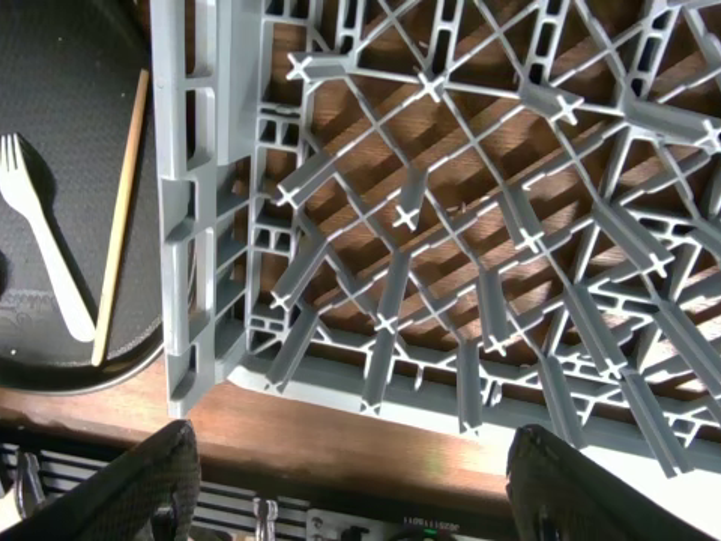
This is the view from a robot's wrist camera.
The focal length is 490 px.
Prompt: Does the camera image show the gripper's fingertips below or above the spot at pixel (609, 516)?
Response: The gripper's fingertips appear above the spot at pixel (609, 516) in the camera image.

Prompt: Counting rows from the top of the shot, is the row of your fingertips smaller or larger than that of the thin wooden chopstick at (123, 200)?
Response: The row number is larger for the fingertips.

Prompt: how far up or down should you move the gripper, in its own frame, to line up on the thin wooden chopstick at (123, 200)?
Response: Go 0.9 inches down.

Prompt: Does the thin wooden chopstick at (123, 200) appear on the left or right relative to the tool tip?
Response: I'd say left.

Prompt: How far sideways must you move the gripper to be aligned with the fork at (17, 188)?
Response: Roughly 9.5 inches to the left.

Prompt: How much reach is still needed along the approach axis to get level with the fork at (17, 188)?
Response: 10.3 inches in the pointing direction.

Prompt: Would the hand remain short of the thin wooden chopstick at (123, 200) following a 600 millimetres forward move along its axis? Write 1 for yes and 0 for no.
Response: 0

